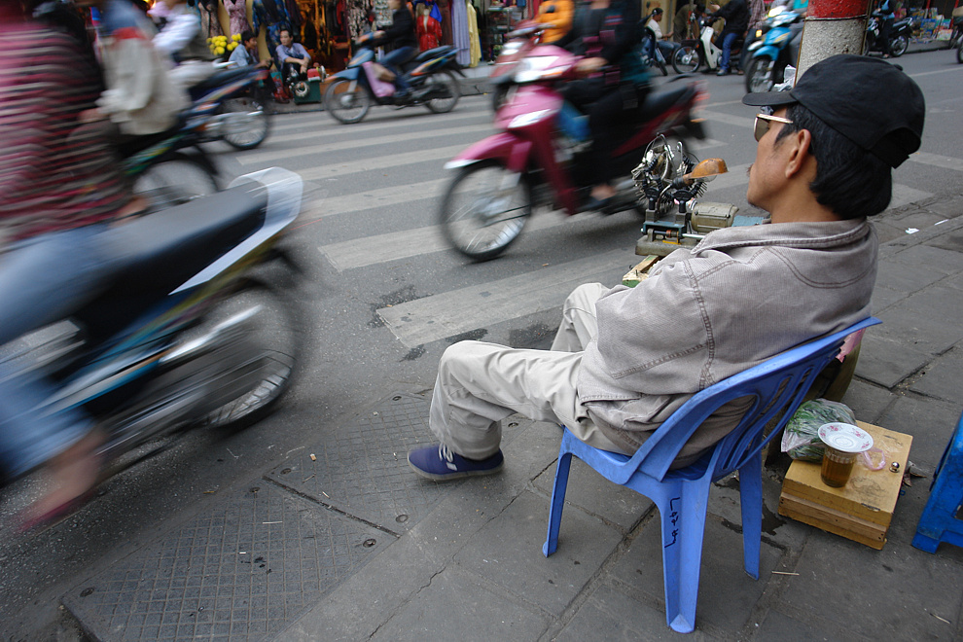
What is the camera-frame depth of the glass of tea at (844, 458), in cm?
188.3
